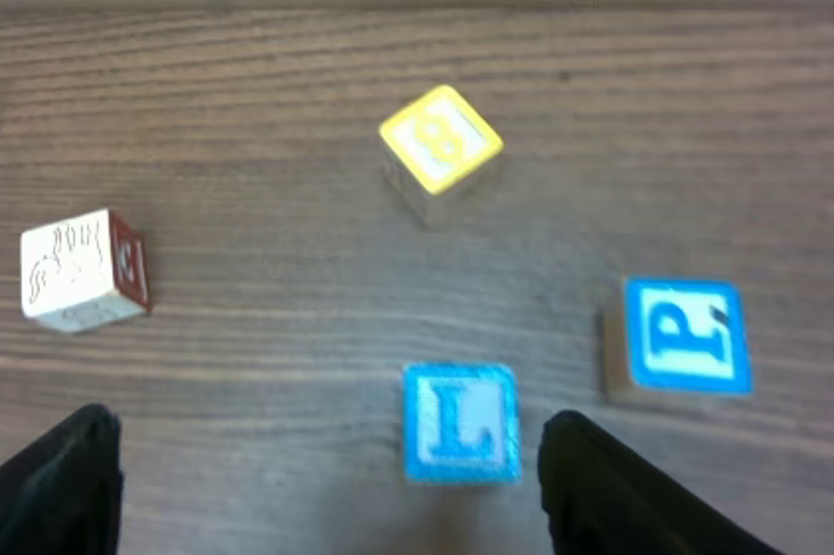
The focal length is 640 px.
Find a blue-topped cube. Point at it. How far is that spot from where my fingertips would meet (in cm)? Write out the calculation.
Where the fingertips would meet: pixel (344, 442), depth ≈ 9.5 cm
Blue-topped cube: pixel (459, 396), depth ≈ 17.4 cm
Forward = object depth − fingertip depth = 17.4 − 9.5 = 7.9 cm
Right of the fingertips ≈ 3.1 cm
Down from the fingertips ≈ 1.7 cm
Straight-line distance = √(forward² + right² + down²) = √(7.9² + 3.1² + 1.7²) = 8.7 cm
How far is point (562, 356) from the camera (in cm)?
20.4
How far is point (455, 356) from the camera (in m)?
0.21
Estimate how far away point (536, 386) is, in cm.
20.2
